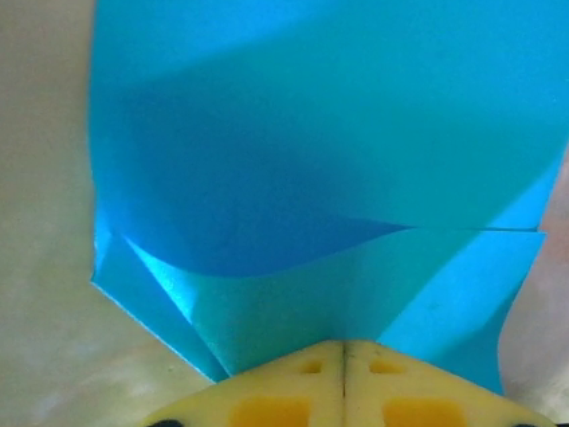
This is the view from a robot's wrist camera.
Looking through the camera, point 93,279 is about six centimetres away.
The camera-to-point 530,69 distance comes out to ten centimetres.
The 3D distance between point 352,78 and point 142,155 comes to three centimetres.
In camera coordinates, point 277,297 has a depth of eight centimetres.
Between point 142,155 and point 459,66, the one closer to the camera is point 142,155.
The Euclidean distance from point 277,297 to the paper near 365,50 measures four centimetres.
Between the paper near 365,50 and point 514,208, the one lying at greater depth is point 514,208.
